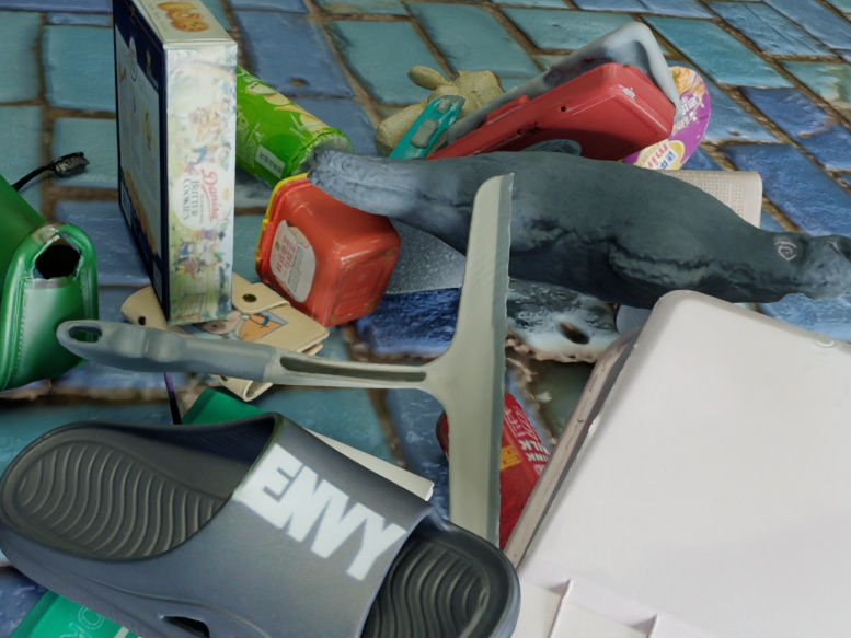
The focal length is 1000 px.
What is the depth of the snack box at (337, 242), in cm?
68.2
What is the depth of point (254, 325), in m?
0.640
